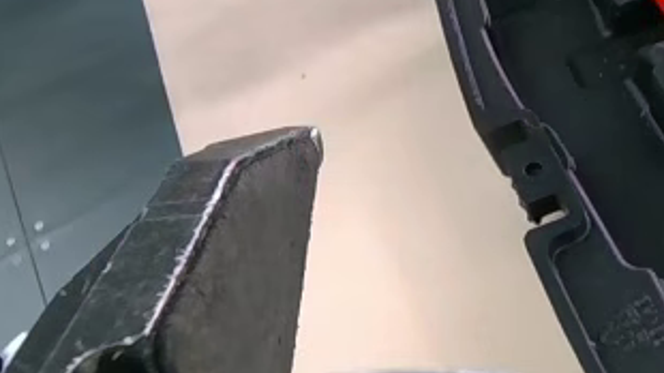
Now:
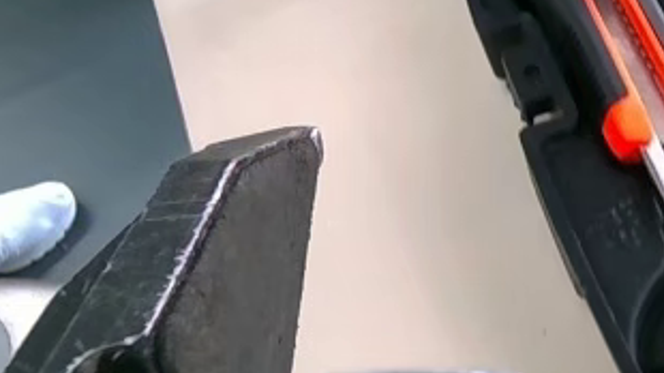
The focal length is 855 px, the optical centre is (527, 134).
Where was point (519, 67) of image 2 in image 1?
[521, 166]
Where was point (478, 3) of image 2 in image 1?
[477, 101]
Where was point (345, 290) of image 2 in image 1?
out of view
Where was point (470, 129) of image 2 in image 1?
[481, 233]
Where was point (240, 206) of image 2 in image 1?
on the gripper
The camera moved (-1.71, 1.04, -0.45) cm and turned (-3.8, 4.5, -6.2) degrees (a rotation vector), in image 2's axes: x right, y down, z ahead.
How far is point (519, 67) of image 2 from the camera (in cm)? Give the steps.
Same point in image 1: (521, 166)
Lens distortion: small
With the camera's turn undone = (521, 166) rotated by (3.8, -4.5, 6.2) degrees = (453, 105)
Parallax in x = 453 − 519 = -66 px
Pixels from centre = 453 − 527 = -74 px
Depth = (focal length × move right − pixels from centre × move ahead) / parallax = (855 × (-1.71) − (-74) × (-0.45)) / (-66) = (-1462.05 − 33.3) / (-66) = -1495.35 / (-66) = 22.7 cm
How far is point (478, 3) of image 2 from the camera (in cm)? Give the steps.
Same point in image 1: (477, 101)
Lens distortion: small
With the camera's turn undone = (477, 101) rotated by (3.8, -4.5, 6.2) degrees = (416, 35)
Parallax in x = 416 − 478 = -62 px
Pixels from centre = 416 − 527 = -111 px
Depth = (focal length × move right − pixels from centre × move ahead) / parallax = (855 × (-1.71) − (-111) × (-0.45)) / (-62) = (-1462.05 − 49.95) / (-62) = -1512 / (-62) = 24.4 cm
